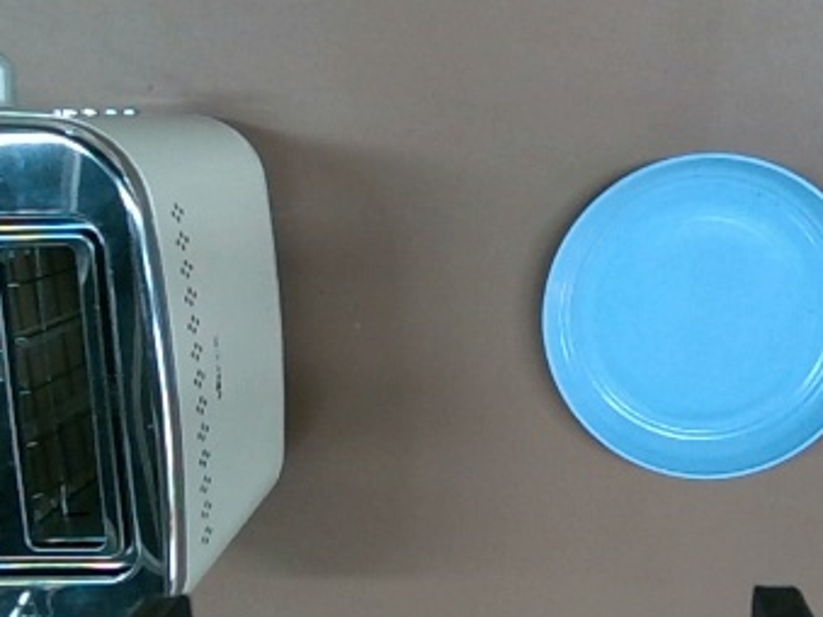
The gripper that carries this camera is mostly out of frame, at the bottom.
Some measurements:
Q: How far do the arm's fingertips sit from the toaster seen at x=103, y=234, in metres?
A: The gap is 0.302 m.
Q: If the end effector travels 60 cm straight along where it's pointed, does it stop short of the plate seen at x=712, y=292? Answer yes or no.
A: no
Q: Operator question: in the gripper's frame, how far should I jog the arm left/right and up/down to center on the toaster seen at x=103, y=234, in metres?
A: The gripper should go 0.176 m left and 0.051 m up.
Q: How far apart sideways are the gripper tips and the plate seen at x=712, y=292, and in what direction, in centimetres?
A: It comes to 11.5 cm right.
